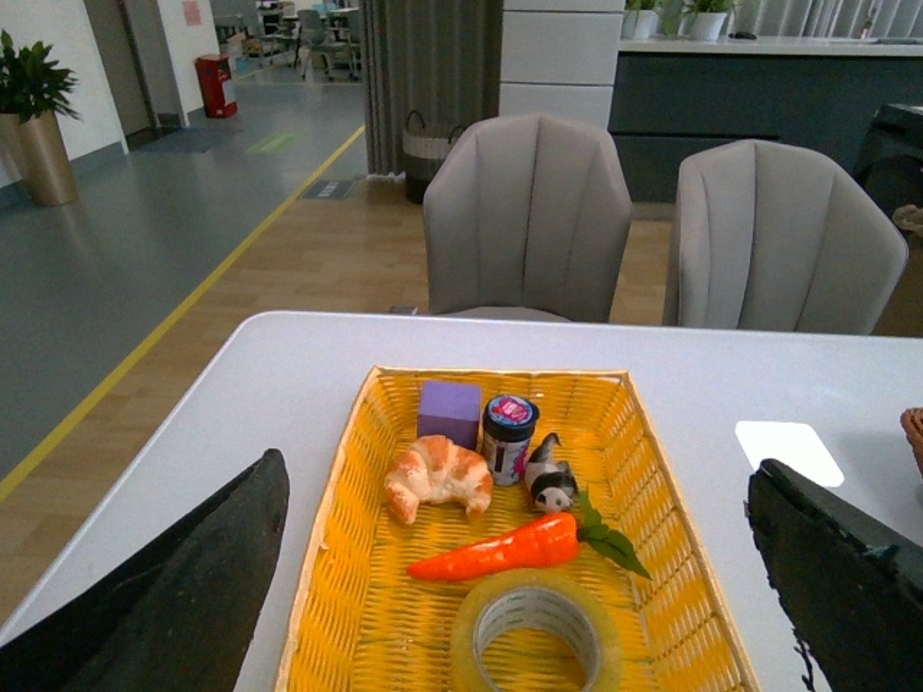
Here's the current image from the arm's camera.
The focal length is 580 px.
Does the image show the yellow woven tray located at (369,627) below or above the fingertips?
Below.
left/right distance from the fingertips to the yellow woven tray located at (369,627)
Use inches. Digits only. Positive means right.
-3
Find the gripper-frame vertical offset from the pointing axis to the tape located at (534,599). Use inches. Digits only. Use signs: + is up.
-11
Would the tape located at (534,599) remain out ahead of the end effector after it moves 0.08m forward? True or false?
True.
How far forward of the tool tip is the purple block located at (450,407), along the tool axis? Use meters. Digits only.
0.37
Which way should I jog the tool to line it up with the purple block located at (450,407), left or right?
left
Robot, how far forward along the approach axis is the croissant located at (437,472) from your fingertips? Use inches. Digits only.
12
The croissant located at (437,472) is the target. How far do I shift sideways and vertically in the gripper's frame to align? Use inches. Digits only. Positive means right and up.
[-1, -11]
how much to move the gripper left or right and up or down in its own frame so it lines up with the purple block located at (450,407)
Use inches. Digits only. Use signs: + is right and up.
[-1, -10]
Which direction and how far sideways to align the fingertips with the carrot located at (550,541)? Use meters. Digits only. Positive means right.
0.06
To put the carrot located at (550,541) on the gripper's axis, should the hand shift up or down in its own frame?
down
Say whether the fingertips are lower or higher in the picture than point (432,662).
Higher.
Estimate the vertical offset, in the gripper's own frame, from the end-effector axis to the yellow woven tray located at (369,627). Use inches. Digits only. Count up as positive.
-12
